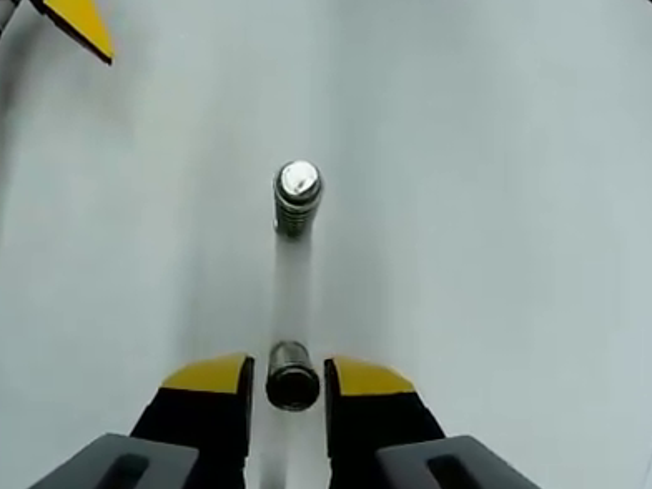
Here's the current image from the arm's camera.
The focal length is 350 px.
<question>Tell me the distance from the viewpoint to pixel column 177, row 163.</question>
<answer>15.9 centimetres.</answer>
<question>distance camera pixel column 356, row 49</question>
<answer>18.5 centimetres.</answer>
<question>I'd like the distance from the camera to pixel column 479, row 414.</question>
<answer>15.6 centimetres.</answer>
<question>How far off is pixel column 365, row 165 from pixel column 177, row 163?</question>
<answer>9.3 centimetres.</answer>
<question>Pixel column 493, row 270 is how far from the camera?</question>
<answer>17.0 centimetres.</answer>
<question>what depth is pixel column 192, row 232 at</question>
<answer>15.4 centimetres.</answer>
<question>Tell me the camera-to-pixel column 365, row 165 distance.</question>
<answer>17.1 centimetres.</answer>
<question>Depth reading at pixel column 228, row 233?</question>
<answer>15.6 centimetres.</answer>
